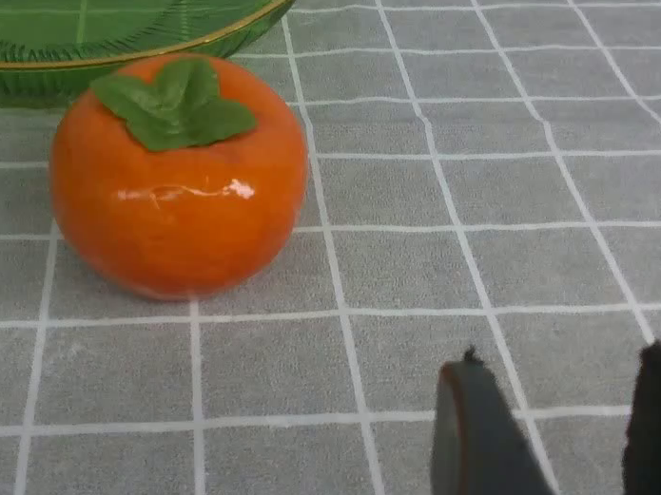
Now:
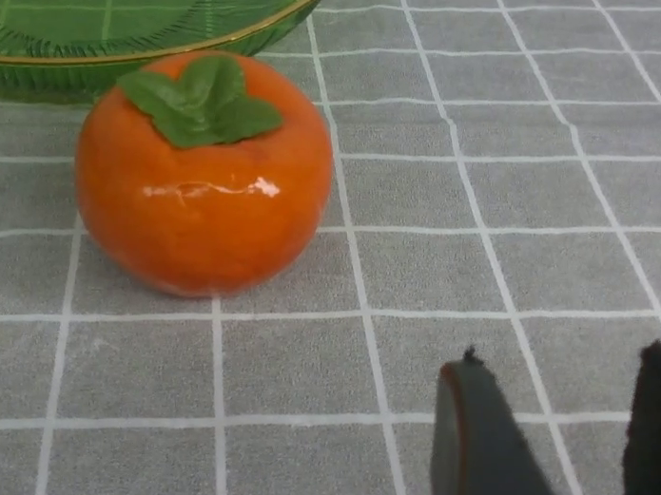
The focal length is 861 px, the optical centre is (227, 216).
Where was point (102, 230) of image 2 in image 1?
[77, 235]
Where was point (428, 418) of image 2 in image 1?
[406, 416]
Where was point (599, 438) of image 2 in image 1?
[575, 432]
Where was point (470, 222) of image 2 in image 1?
[446, 220]
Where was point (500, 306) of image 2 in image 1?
[476, 303]
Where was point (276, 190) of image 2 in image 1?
[251, 191]
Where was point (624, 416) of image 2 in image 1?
[605, 412]
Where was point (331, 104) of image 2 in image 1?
[307, 105]
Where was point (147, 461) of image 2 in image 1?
[126, 465]
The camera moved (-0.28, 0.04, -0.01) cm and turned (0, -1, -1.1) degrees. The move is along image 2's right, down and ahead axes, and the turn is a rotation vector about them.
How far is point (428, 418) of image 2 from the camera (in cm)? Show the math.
In image 1: (406, 416)
Lens distortion: small
Corrected for the turn = (406, 416) rotated by (0, 1, 1.1) degrees = (418, 420)
Shift in x = 418 - 428 = -10 px
Pixels from centre = 418 - 227 = 191 px
Depth = (focal length * move right - pixels from centre * move ahead) / shift = (861 * (-0.28) - 191 * (-0.01)) / (-10) = (-241.08 - (-1.91)) / (-10) = -239.17 / (-10) = 23.9 cm
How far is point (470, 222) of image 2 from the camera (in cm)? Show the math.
In image 1: (446, 220)
Lens distortion: small
Corrected for the turn = (446, 220) rotated by (0, 1, 1.1) degrees = (462, 224)
Shift in x = 462 - 470 = -8 px, too small to triangulate
Depth by eye: about 30.9 cm
